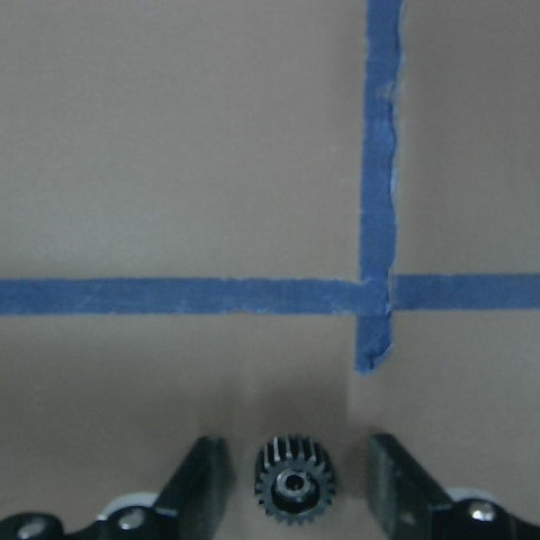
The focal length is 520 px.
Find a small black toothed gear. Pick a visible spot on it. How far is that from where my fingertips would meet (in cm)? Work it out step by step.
Where the fingertips would meet: pixel (293, 459), depth ≈ 16.0 cm
Small black toothed gear: pixel (293, 467), depth ≈ 14.2 cm
Ahead = object depth - fingertip depth = 14.2 - 16.0 = -1.8 cm
Right of the fingertips ≈ -0.1 cm
Down from the fingertips ≈ -0.4 cm
Distance = √(ahead² + right² + down²) = √((-1.8)² + (-0.1)² + (-0.4)²) = 1.8 cm
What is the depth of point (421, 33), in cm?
13.2
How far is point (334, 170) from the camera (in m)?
0.137
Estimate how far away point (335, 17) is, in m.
0.131
